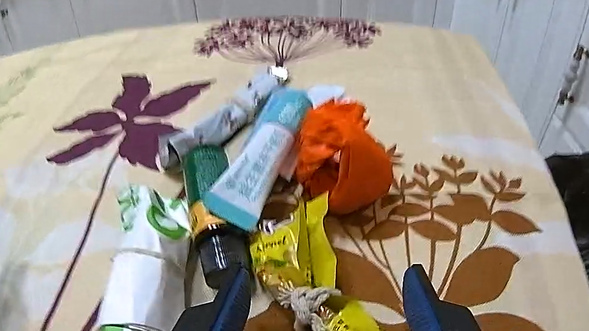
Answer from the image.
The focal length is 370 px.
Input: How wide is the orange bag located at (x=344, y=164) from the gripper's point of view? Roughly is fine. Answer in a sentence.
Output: The real width of the orange bag located at (x=344, y=164) is roughly 0.04 metres.
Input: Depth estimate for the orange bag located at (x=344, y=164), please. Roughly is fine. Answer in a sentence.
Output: From the viewpoint of this photo, the orange bag located at (x=344, y=164) is 0.15 metres away.
